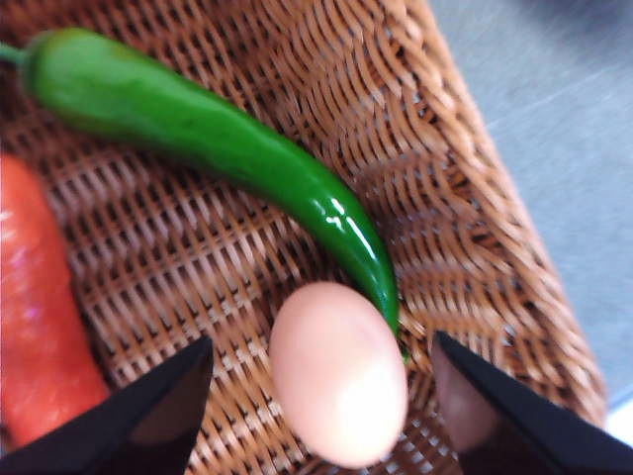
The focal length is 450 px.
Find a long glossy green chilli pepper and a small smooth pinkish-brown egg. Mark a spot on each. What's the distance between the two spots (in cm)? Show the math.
Long glossy green chilli pepper: pixel (218, 147), depth ≈ 14.2 cm
Small smooth pinkish-brown egg: pixel (339, 372), depth ≈ 14.0 cm
Difference across the image ≈ 8.0 cm
Depth difference = 14.2 - 14.0 = 0.2 cm
Straight-line distance = √(difference across the image² + depth difference²) = √(8.0² + 0.2²) = 8.0 cm
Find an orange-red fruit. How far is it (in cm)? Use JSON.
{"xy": [40, 316], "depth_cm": 13.4}
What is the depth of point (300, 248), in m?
0.177
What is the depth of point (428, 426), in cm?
17.6
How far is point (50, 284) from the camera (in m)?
0.137
